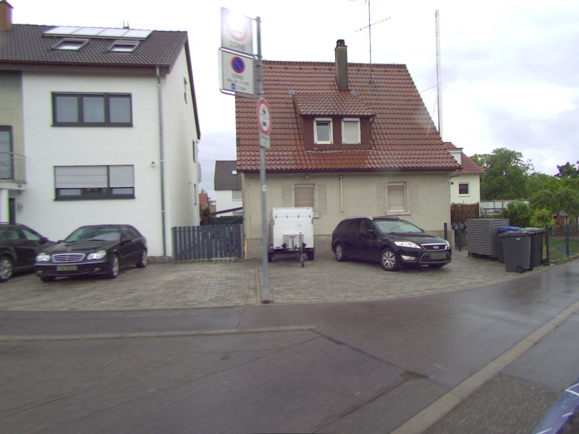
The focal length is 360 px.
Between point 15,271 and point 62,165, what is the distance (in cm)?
531

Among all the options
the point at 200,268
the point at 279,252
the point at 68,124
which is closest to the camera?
the point at 200,268

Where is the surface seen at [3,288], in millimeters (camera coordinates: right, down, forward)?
(-6509, 1571, 8186)

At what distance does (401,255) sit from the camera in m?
9.39

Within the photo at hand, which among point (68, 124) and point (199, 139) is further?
point (199, 139)

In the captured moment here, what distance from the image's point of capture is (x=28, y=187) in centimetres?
1352

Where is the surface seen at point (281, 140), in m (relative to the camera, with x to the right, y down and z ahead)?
(-0.33, -3.23, 15.63)

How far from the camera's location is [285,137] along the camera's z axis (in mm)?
15720

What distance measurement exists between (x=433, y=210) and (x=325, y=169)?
17.2 ft

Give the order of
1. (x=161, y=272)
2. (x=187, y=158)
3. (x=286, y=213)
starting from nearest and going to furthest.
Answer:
(x=161, y=272) → (x=286, y=213) → (x=187, y=158)

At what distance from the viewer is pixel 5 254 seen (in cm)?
941

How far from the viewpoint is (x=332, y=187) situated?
1508cm

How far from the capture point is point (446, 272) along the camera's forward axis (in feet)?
30.1

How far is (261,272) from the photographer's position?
998cm

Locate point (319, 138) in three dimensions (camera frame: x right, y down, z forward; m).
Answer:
(1.33, -3.31, 15.72)

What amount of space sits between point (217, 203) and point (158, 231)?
1264 inches

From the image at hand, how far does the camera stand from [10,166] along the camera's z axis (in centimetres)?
1251

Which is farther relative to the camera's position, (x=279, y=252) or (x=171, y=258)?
(x=171, y=258)

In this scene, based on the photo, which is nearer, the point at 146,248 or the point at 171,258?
the point at 146,248

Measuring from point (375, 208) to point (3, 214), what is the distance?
1390cm

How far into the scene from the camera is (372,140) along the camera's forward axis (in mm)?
16131

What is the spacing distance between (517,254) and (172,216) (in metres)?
12.1

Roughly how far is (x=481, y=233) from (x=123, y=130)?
13.5 metres
